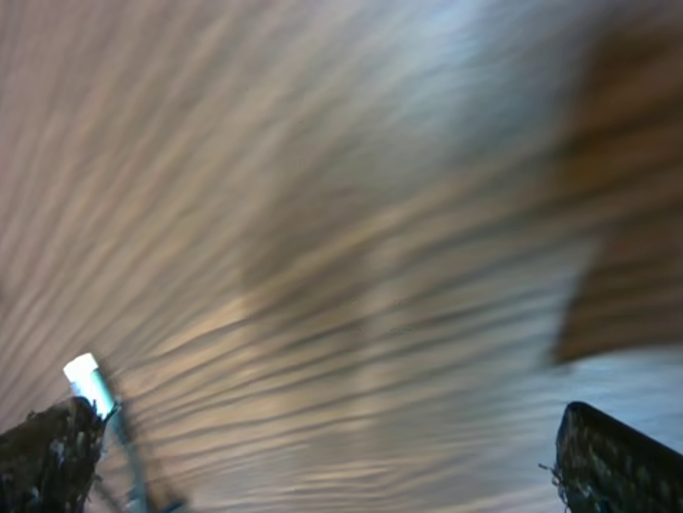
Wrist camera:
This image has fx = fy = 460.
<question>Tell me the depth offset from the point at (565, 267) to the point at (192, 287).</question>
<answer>The point at (192, 287) is 1.9 inches farther back.</answer>
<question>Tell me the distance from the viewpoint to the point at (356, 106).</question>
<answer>Roughly 4.0 inches from the viewpoint.</answer>
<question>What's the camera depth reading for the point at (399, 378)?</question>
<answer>It's 5.0 inches away.</answer>
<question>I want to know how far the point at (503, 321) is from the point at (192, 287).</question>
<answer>That's roughly 3.7 inches.</answer>
